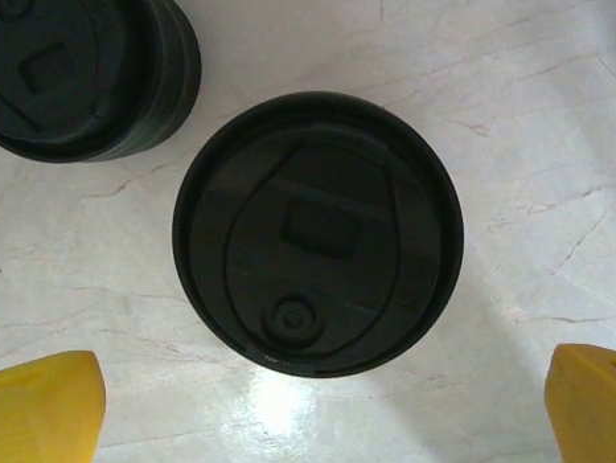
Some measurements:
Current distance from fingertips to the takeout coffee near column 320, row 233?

50 millimetres

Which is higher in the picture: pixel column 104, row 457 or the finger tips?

the finger tips

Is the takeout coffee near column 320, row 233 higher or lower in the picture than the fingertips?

higher

